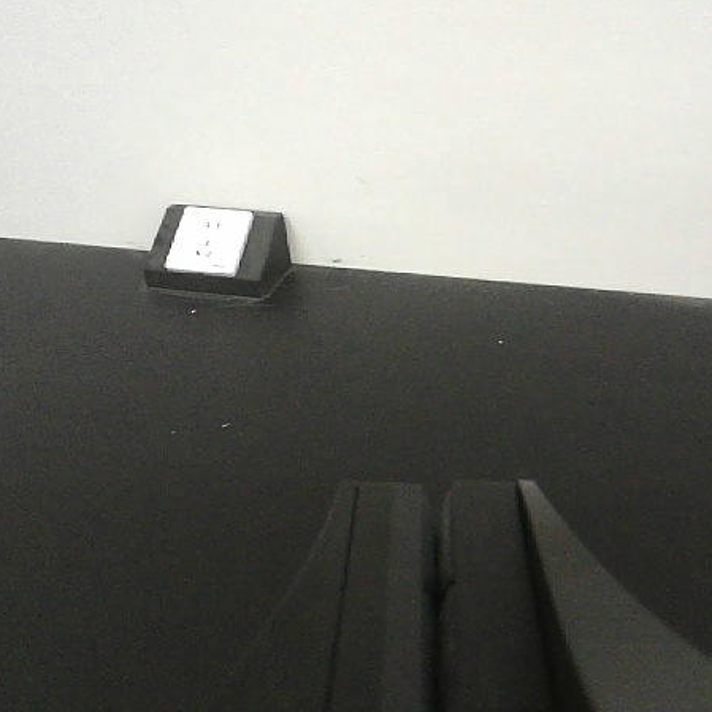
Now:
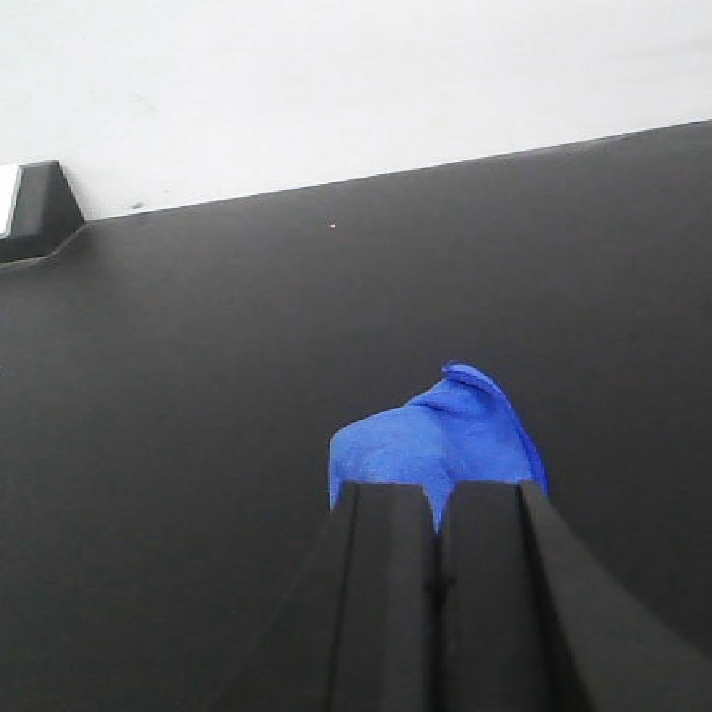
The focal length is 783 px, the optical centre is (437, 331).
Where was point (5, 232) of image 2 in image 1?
[233, 272]
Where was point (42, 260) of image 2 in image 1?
[256, 301]
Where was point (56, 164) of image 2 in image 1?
[280, 216]
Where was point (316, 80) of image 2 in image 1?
[512, 199]
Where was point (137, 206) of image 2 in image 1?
[336, 261]
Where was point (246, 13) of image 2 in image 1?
[469, 137]
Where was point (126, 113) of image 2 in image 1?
[347, 190]
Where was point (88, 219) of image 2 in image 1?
[294, 262]
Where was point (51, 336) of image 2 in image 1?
[266, 398]
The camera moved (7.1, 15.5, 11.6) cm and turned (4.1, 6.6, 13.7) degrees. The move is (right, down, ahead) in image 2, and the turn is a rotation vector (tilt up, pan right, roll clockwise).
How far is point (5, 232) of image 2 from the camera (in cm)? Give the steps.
Same point in image 1: (233, 272)
Lens distortion: small
Corrected for the turn = (233, 272) rotated by (-4.1, -6.6, -13.7) degrees = (132, 389)
Shift in y = 389 - 232 = 157 px
Pixels from centre = 389 - 331 = 58 px
Depth = (focal length * move down - pixels from centre * move ahead) / shift = (783 * 15.5 - 58 * 11.6) / 157 = (12136.5 - 672.8) / 157 = 11463.7 / 157 = 73.0 cm
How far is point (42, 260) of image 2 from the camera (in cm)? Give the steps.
Same point in image 1: (256, 301)
Lens distortion: small
Corrected for the turn = (256, 301) rotated by (-4.1, -6.6, -13.7) degrees = (163, 413)
Shift in y = 413 - 260 = 153 px
Pixels from centre = 413 - 331 = 82 px
Depth = (focal length * move down - pixels from centre * move ahead) / shift = (783 * 15.5 - 82 * 11.6) / 153 = (12136.5 - 951.2) / 153 = 11185.3 / 153 = 73.1 cm
